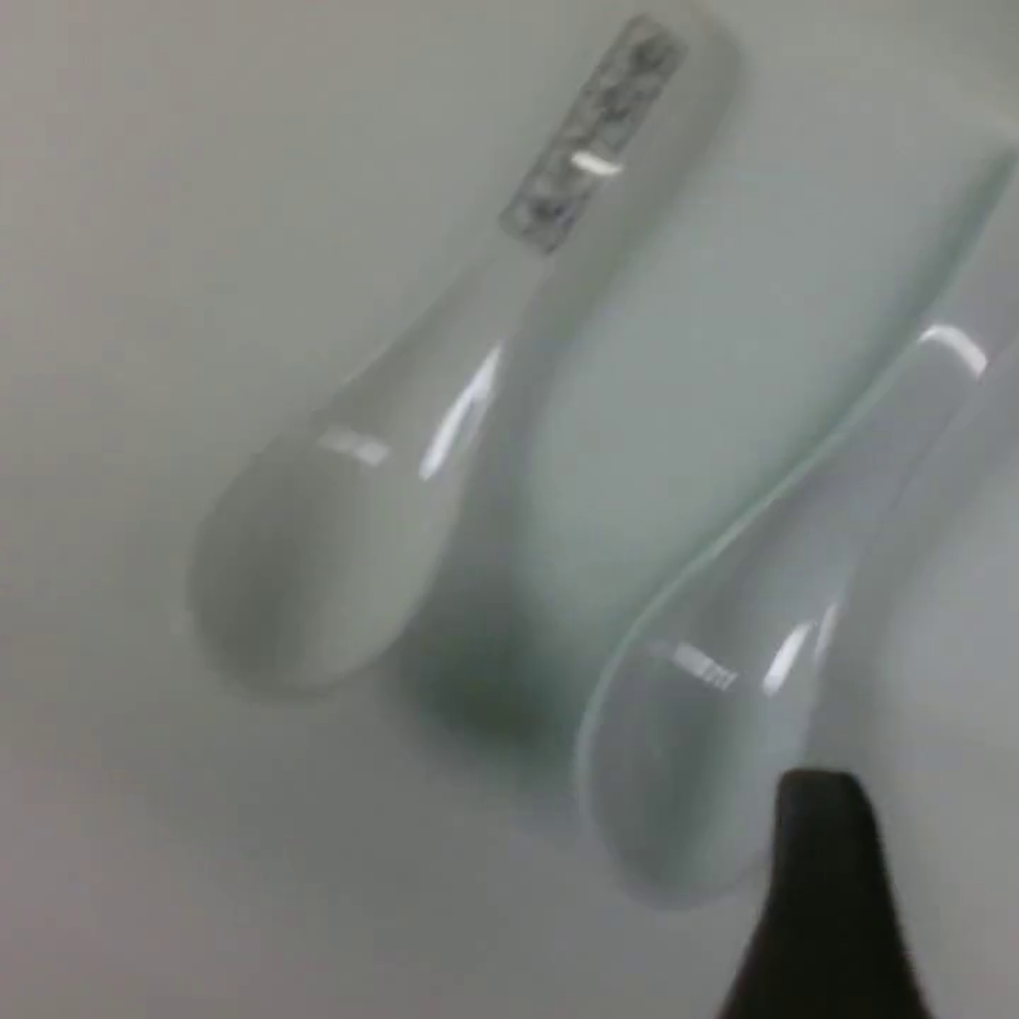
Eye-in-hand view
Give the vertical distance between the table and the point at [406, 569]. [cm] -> 0.0 cm.
